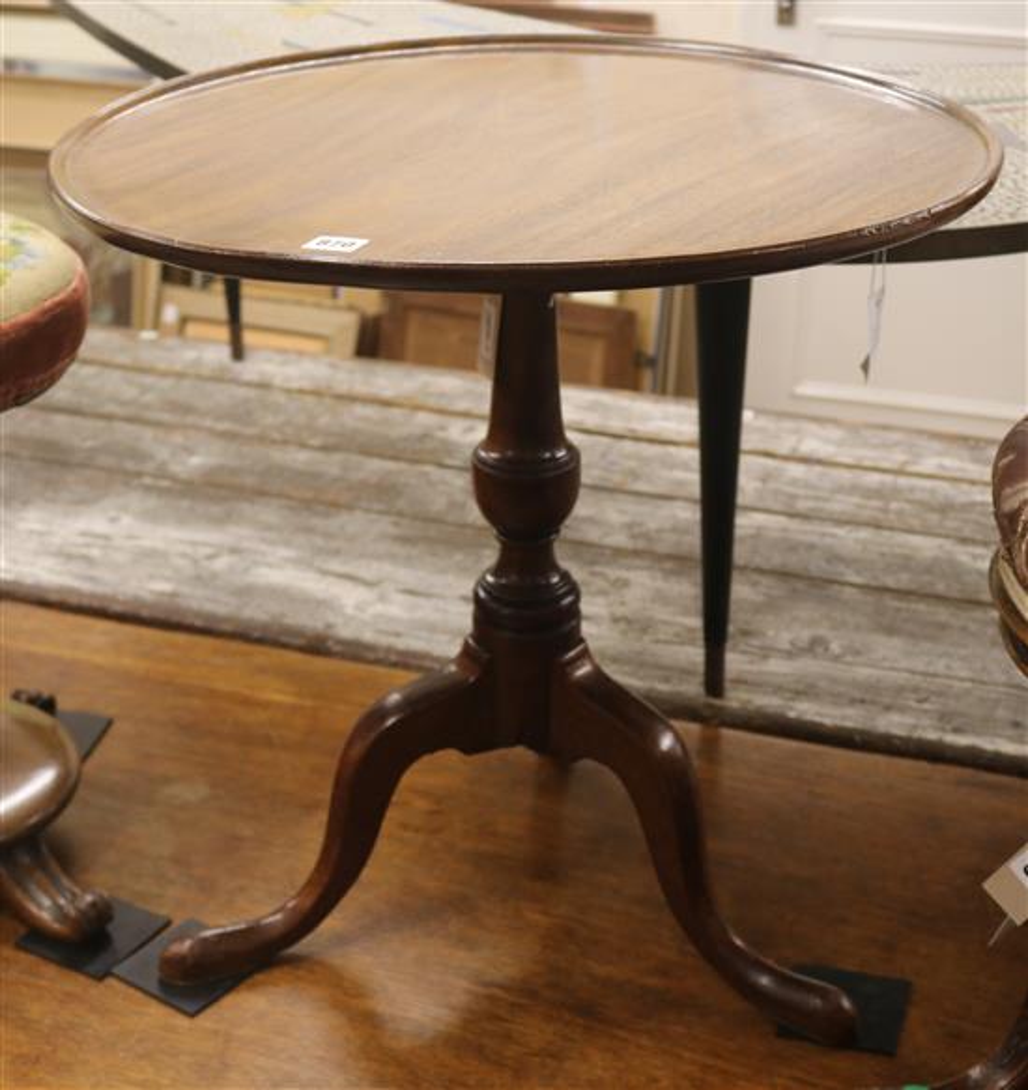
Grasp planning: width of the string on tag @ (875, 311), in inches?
0.4 in.

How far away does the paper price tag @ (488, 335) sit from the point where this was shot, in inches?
86.2 in.

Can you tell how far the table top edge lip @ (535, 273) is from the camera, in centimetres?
180.4 cm.

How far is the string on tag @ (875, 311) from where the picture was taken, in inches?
79.9 in.

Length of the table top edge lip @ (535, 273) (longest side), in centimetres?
66.4 cm.

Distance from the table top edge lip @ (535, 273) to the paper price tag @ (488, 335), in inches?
15.3 in.

